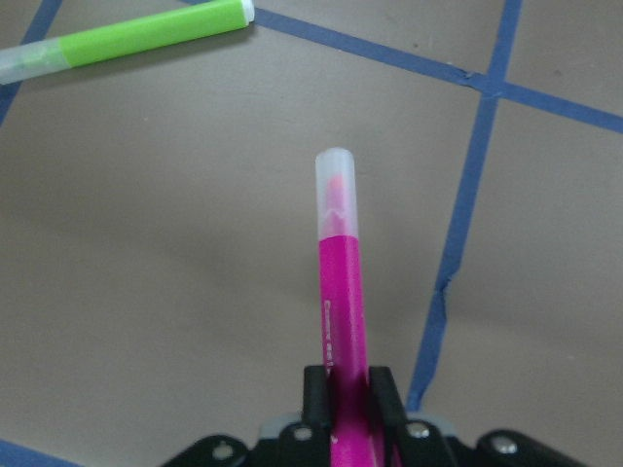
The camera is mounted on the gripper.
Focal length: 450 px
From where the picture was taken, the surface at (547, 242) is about 22.7 cm away.
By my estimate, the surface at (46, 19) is 24.2 cm from the camera.
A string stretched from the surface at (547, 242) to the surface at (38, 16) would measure 29.3 cm.
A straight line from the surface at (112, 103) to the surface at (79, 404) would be 14.7 cm long.
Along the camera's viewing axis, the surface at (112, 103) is 23.4 cm out.
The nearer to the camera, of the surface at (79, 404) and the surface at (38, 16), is the surface at (79, 404).
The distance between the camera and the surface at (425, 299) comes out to 21.9 cm.
